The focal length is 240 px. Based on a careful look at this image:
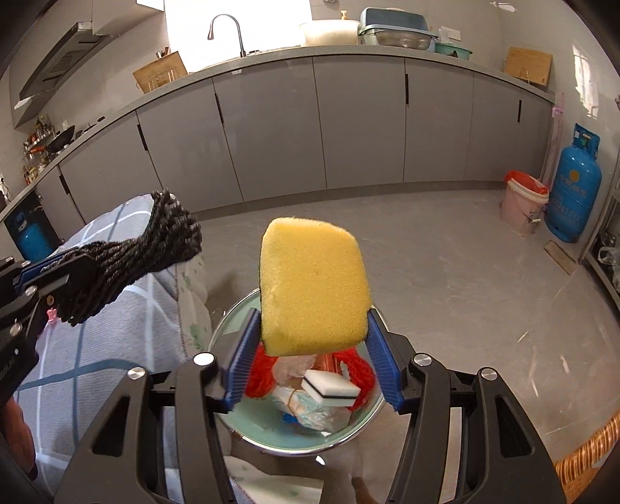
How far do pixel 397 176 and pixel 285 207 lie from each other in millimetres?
600

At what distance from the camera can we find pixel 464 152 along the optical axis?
3.337 feet

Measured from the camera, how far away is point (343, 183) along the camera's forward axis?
1141 millimetres

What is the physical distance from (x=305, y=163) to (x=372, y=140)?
334 mm

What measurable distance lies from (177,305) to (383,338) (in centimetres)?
32.0

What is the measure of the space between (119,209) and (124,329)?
352mm

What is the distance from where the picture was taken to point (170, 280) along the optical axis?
1.067 ft

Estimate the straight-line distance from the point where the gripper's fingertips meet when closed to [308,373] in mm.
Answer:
196

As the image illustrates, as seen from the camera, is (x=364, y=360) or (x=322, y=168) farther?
(x=322, y=168)

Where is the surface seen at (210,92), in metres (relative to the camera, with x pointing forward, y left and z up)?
(0.781, 0.427, 0.691)

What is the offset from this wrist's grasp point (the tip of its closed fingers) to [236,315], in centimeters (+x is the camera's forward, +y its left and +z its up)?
(16.8, 9.8, -4.3)

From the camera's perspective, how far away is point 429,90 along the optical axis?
805 mm

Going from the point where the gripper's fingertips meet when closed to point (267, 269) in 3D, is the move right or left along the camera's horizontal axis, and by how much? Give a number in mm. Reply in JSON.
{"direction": "left", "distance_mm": 21}

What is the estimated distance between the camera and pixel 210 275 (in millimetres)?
937

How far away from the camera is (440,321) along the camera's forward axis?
2.168 feet

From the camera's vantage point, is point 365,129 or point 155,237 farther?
point 365,129

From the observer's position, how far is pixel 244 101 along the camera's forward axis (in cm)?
83.4

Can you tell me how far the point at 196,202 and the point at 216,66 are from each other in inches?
27.40

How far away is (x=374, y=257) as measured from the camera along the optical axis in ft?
2.96

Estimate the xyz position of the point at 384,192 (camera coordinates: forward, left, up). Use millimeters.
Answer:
(1185, -389, 328)

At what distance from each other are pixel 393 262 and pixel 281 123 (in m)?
0.74

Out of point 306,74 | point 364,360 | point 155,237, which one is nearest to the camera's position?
point 155,237

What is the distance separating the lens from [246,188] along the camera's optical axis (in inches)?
44.13

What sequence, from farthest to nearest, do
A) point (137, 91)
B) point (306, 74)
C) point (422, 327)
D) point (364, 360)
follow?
point (137, 91) → point (306, 74) → point (422, 327) → point (364, 360)

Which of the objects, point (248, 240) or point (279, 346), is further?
point (248, 240)

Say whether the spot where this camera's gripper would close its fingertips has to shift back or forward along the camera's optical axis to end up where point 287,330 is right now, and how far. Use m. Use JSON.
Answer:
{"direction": "back", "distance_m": 0.034}

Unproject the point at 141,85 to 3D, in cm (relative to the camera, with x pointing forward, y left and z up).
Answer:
(94.5, 109.5, 109.2)
